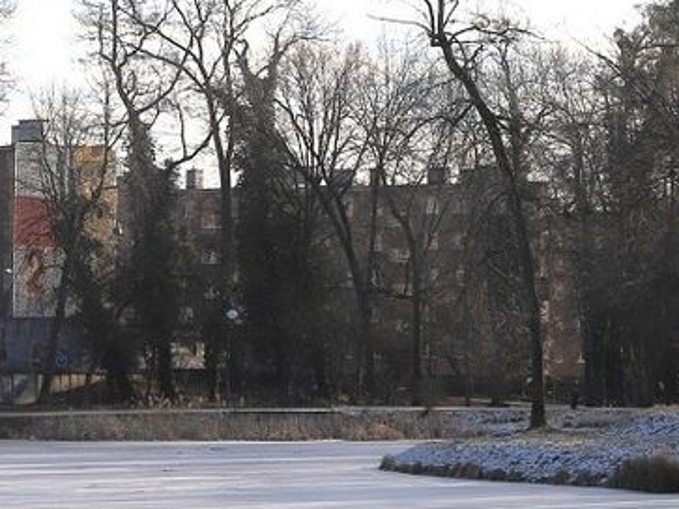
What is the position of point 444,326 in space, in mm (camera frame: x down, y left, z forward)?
(2731, -3978, 69346)

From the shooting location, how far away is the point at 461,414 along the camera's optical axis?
46133 mm

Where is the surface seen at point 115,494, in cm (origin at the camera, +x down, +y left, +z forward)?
(308, 286, 2358)

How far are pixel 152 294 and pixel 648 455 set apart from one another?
3555 centimetres

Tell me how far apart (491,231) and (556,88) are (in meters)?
6.44

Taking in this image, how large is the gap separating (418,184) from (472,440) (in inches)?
1353

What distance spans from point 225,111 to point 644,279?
18.0 metres

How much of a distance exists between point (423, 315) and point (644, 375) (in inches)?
683

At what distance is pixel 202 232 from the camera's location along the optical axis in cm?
6465

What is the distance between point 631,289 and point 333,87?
1987cm

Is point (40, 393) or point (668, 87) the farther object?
point (40, 393)

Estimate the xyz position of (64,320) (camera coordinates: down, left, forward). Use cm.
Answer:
(246, 1006, 6816)

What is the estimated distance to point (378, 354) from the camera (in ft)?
214

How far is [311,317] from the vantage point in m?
60.1

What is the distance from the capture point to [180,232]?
2426 inches

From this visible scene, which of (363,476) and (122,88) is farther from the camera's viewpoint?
(122,88)

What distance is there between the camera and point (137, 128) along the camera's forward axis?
2414 inches

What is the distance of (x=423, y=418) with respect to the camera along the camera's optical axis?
45.3 m

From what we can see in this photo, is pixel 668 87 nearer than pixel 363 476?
No

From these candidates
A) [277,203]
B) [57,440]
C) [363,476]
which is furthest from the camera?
[277,203]

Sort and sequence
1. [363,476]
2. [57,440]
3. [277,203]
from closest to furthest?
[363,476]
[57,440]
[277,203]

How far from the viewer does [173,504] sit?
71.1ft

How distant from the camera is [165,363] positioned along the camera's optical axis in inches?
2388
